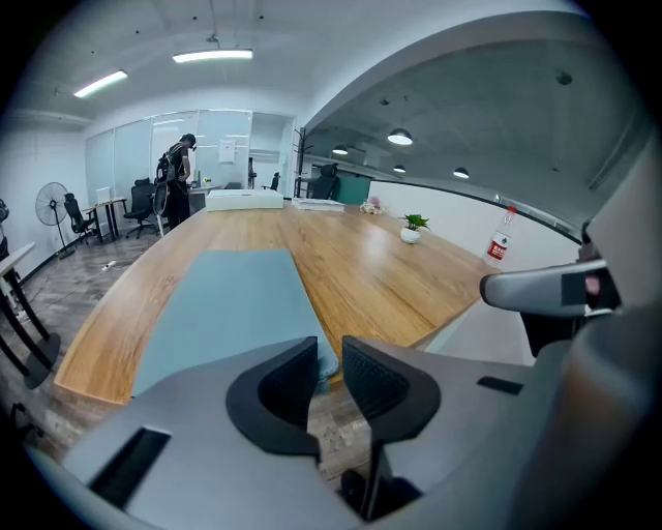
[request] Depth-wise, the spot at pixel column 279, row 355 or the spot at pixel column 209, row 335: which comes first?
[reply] spot at pixel column 279, row 355
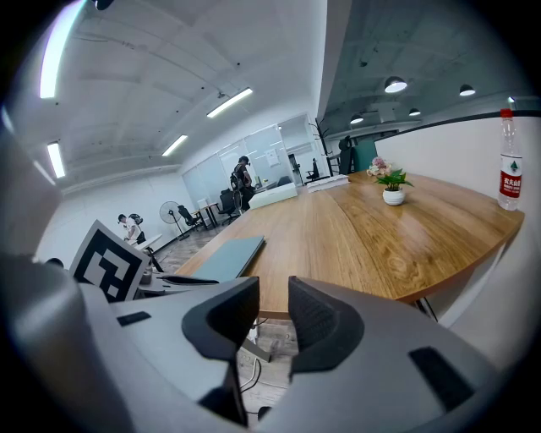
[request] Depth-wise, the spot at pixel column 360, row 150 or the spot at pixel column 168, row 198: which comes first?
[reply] spot at pixel column 360, row 150
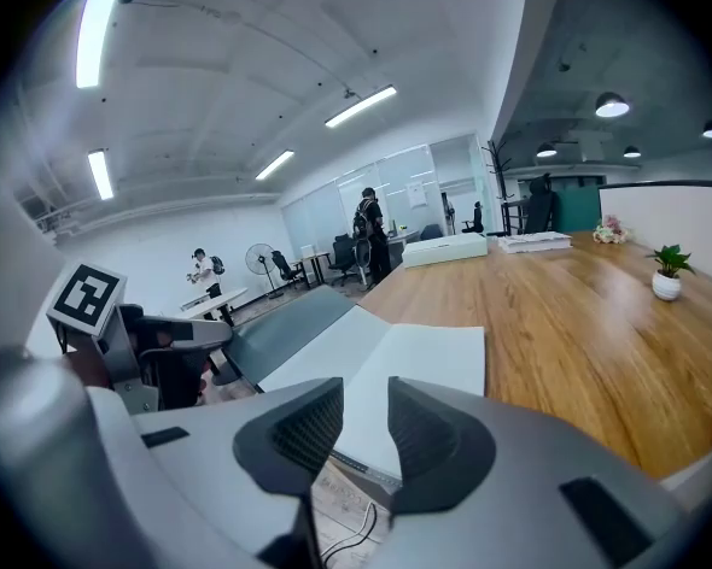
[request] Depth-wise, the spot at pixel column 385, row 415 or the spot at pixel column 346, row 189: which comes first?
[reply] spot at pixel column 385, row 415
